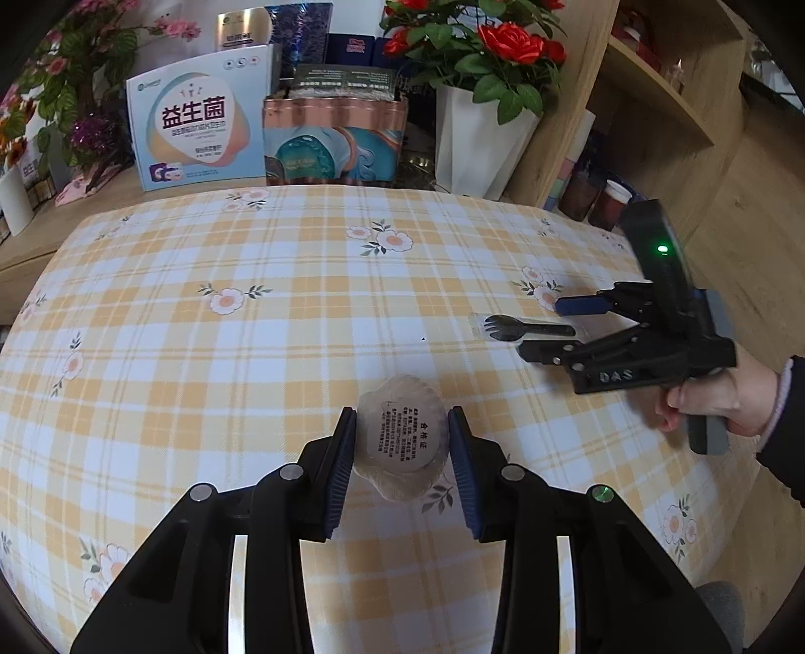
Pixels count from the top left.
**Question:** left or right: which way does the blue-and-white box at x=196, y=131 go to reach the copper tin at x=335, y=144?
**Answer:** right

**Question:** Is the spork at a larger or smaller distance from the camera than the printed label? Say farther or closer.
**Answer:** farther

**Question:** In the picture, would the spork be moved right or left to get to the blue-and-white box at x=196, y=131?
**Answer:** left

